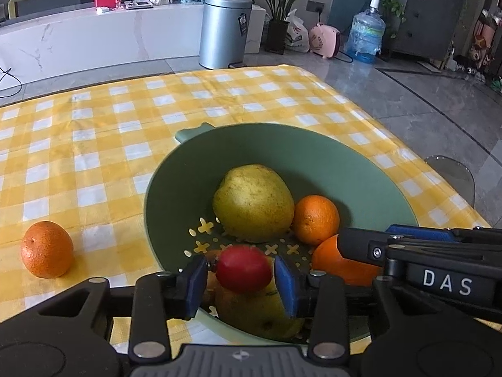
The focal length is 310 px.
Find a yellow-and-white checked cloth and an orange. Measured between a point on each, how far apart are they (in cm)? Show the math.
Yellow-and-white checked cloth: at (73, 159), depth ≈ 32.1 cm
Orange: at (315, 224), depth ≈ 25.7 cm
Gap across the image ≈ 26.8 cm
Depth gap = 32.1 - 25.7 = 6.4 cm
Distance = √(gap across the image² + depth gap²) = √(26.8² + 6.4²) = 27.6 cm
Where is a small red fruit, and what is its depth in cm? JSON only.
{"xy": [242, 266], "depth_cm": 14.5}
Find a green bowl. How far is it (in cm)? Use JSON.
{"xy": [312, 163], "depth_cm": 28.4}
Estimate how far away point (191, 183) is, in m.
0.25
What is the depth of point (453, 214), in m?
0.34
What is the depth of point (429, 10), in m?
2.13
